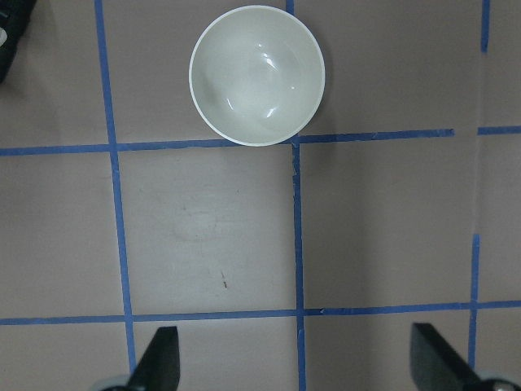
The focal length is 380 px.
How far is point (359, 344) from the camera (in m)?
0.532
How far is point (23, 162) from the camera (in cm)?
50.1
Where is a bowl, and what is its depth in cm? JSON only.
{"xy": [257, 72], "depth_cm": 48.1}
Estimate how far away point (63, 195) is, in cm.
50.7
